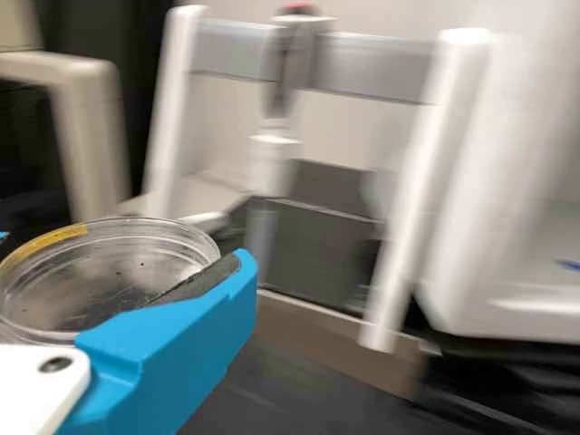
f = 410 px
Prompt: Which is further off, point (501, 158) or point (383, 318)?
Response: point (383, 318)

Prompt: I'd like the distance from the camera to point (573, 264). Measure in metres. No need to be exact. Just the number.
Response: 0.42

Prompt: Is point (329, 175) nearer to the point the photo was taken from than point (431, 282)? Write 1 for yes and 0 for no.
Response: 0

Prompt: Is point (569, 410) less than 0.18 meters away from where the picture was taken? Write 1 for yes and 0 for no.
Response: 0

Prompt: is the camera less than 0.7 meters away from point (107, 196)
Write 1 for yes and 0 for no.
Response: 1

